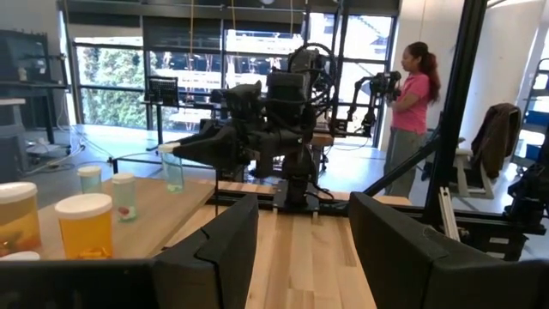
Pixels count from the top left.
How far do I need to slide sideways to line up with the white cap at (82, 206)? Left by 7.5 inches.
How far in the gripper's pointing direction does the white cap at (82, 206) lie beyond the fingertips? About 5.0 inches.
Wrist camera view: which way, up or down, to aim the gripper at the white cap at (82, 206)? Down.
